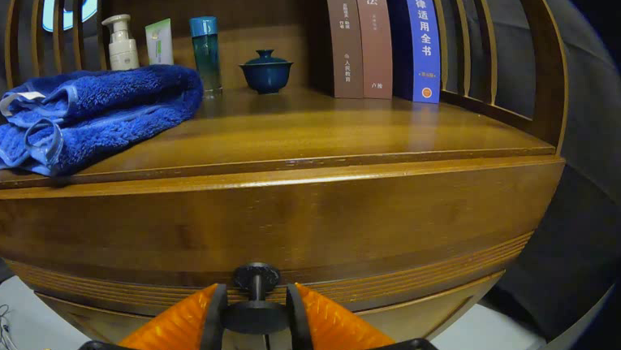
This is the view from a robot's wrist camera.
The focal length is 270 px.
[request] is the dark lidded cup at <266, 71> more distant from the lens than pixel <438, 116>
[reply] Yes.
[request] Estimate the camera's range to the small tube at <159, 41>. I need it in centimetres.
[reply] Maybe 28.2 centimetres.
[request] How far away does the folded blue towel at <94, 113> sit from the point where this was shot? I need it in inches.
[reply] The depth is 5.0 inches.
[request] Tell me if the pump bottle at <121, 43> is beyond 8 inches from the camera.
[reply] Yes.
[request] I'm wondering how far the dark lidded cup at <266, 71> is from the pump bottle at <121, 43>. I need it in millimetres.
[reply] Somewhere around 227 millimetres.
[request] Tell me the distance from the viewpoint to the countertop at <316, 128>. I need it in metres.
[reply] Its depth is about 0.175 metres.
